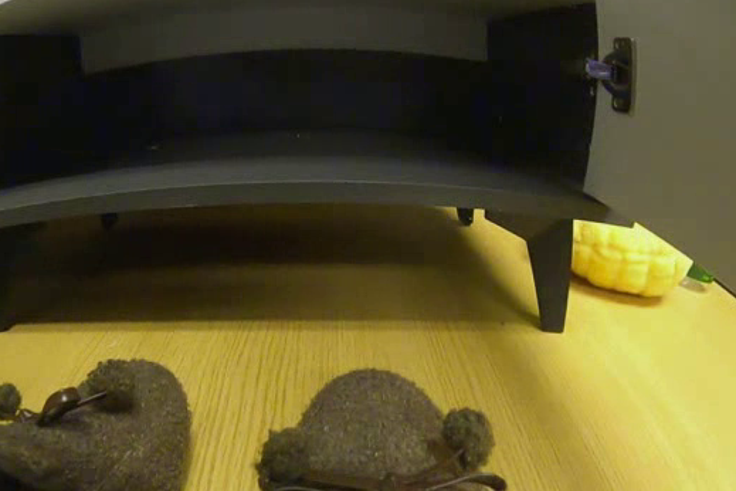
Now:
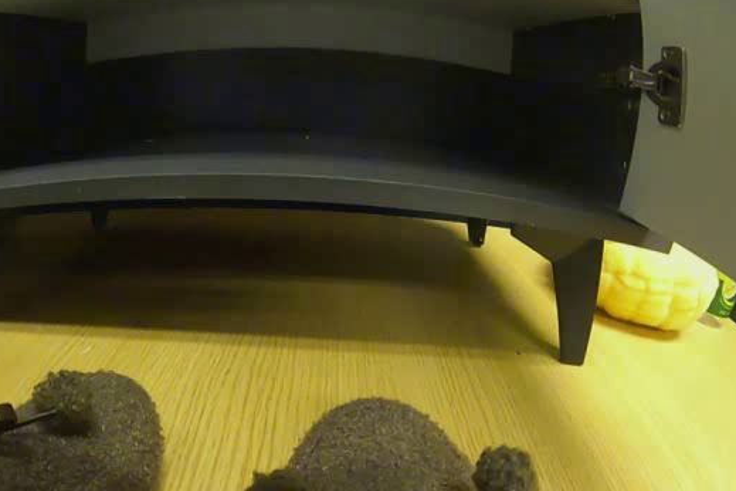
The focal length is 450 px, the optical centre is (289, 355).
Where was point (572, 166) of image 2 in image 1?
[543, 149]
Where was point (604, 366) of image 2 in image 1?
[585, 333]
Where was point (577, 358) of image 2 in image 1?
[558, 326]
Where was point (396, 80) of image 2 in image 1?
[377, 73]
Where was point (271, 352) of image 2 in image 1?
[278, 335]
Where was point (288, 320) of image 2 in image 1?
[292, 305]
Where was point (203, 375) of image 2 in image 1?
[219, 358]
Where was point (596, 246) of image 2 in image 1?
[565, 225]
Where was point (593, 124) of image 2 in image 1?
[560, 111]
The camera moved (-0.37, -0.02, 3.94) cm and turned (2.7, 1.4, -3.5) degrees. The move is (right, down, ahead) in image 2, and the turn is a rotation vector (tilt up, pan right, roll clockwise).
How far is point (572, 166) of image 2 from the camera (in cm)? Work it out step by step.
In image 1: (543, 149)
Lens distortion: too large to triangulate
Estimated depth ≈ 27.3 cm
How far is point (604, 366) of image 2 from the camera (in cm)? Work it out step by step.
In image 1: (585, 333)
Lens distortion: too large to triangulate
Estimated depth ≈ 29.0 cm
